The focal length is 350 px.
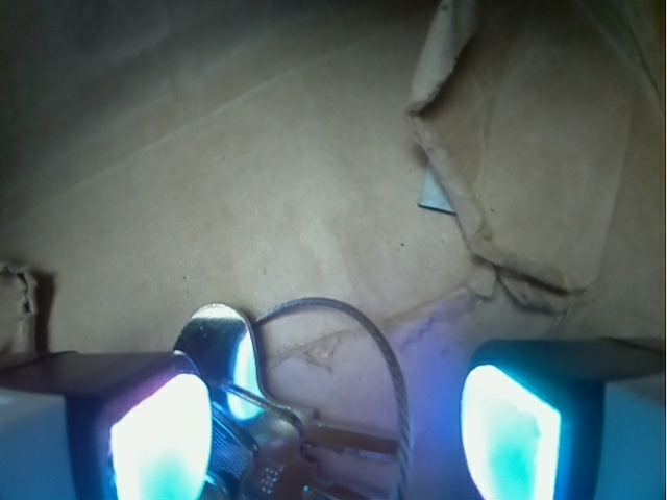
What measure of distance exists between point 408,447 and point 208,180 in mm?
71

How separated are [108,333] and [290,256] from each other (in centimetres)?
4.6

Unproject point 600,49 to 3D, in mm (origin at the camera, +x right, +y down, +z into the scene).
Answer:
(64, -46, 69)

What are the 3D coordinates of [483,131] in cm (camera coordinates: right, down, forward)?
(3.5, -2.6, 7.2)

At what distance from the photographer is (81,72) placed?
0.264ft

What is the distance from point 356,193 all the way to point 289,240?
0.059 ft

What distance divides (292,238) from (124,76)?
60 mm

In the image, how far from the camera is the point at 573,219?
0.067 meters

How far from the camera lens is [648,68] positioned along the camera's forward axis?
65 mm

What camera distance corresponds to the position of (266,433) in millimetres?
67

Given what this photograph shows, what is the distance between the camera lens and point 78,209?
0.084m

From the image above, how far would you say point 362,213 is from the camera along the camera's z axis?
0.074 meters

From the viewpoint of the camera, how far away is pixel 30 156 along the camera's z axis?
85mm

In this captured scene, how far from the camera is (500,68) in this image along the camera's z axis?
0.073m

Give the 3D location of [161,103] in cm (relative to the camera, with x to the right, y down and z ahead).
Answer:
(-4.0, -3.8, 8.5)

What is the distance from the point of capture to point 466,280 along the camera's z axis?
0.224 ft

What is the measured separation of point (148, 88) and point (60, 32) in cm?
2.5

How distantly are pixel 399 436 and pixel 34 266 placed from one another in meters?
0.095
